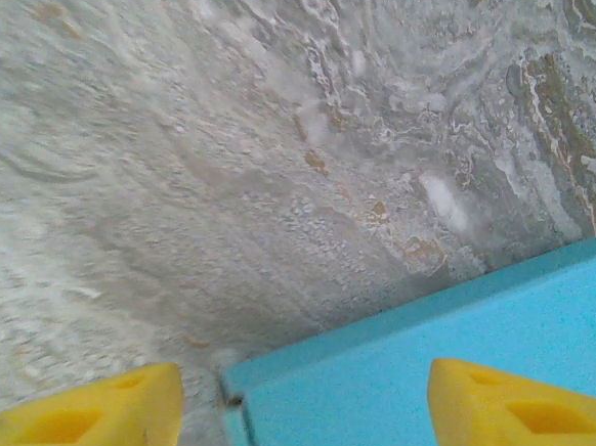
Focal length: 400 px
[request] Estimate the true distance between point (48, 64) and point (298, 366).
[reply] 13 centimetres
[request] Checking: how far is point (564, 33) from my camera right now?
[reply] 20 centimetres
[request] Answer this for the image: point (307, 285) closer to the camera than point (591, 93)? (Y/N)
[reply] Y
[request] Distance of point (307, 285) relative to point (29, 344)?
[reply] 10 centimetres
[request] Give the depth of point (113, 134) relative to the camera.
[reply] 13 centimetres
